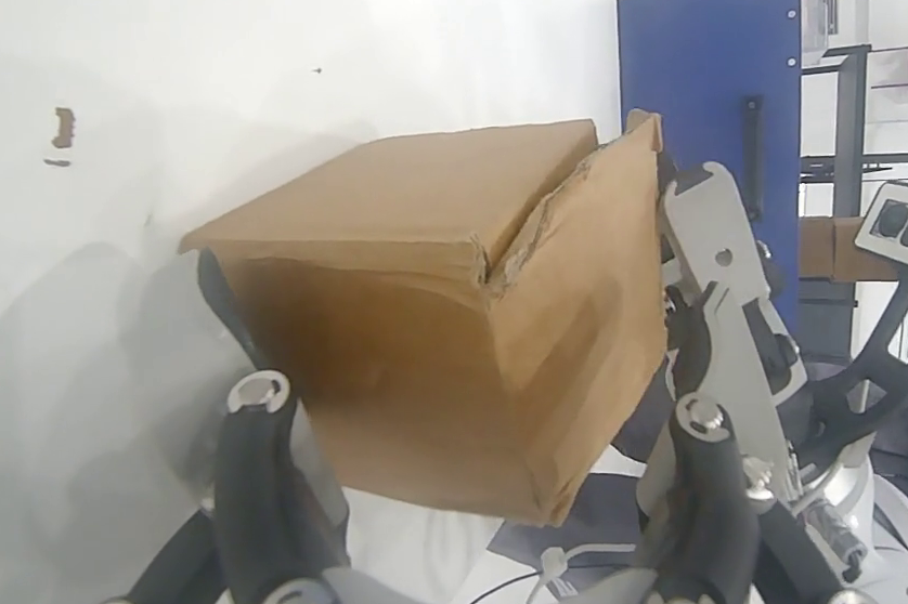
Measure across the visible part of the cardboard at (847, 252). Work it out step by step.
True span ~ 8.7 cm
Opposite edges: (847, 218), (847, 280)
Span in pixels = 280 - 218 = 62 px
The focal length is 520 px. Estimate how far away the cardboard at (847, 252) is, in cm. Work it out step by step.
Depth = focal length * true span / span in pixels = 520 * 8.7 / 62 = 73.0 cm
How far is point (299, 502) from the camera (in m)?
0.082
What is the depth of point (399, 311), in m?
0.098
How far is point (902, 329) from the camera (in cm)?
23.0
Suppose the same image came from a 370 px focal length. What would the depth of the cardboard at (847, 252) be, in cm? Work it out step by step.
Depth = focal length * true span / span in pixels = 370 * 8.7 / 62 = 51.9 cm
